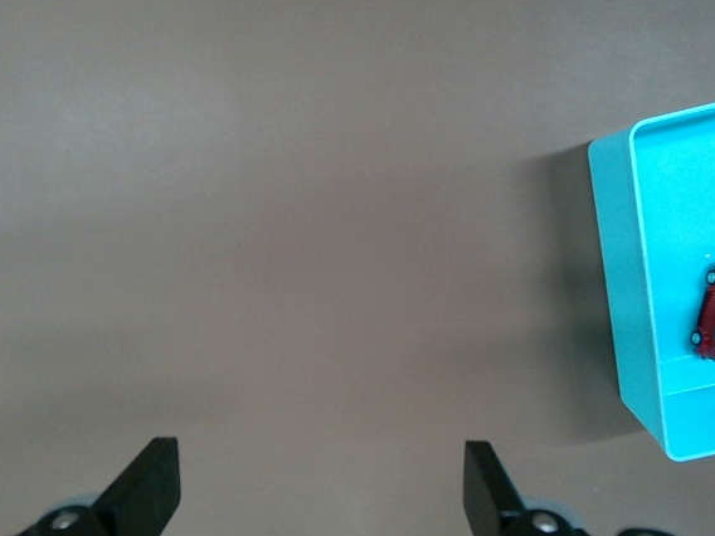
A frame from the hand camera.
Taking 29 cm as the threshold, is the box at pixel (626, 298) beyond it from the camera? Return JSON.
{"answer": true}
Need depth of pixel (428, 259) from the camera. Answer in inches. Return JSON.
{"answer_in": 21}
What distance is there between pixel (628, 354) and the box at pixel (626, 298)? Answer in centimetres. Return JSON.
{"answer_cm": 6}
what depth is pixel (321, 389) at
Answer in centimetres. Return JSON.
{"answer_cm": 55}
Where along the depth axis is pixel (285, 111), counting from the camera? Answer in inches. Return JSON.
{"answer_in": 19}
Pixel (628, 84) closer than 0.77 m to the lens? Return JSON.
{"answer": true}
